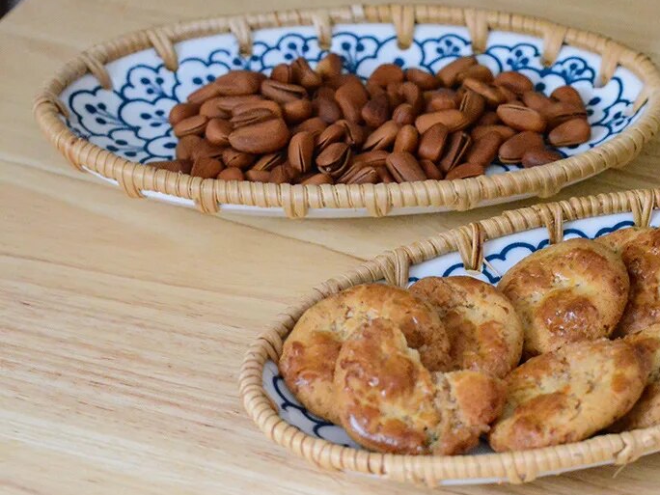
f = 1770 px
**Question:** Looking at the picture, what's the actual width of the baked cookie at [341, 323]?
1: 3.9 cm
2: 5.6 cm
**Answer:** 2: 5.6 cm

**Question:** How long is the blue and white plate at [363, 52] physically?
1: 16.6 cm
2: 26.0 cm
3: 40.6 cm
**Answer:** 2: 26.0 cm

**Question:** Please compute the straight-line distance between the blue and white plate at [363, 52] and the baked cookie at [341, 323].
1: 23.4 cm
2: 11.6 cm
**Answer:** 1: 23.4 cm

